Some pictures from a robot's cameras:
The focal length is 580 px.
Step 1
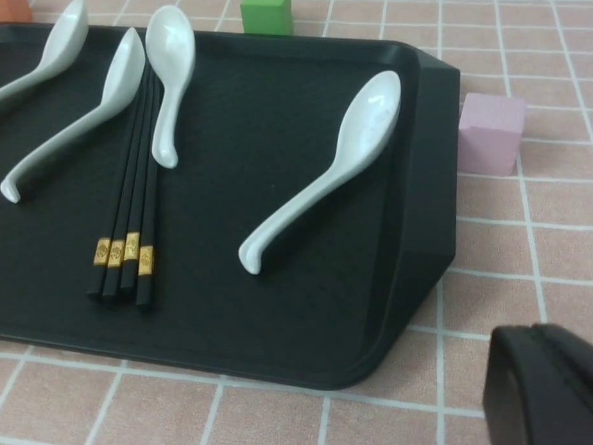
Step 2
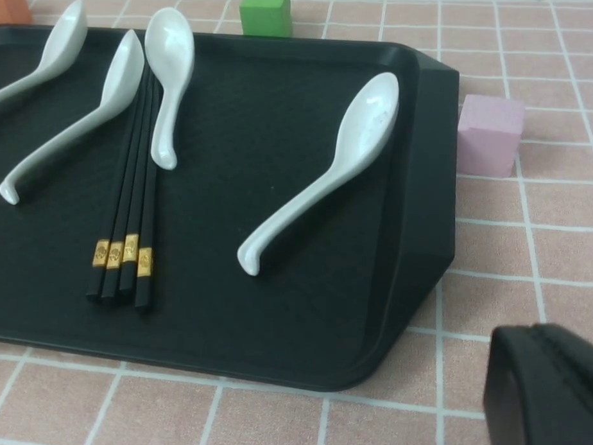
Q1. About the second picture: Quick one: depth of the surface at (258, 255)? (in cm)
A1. 33.6cm

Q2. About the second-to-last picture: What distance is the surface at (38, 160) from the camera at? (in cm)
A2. 40.6cm

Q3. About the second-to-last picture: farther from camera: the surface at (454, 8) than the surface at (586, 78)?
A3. yes

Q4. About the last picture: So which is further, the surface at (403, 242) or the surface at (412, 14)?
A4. the surface at (412, 14)

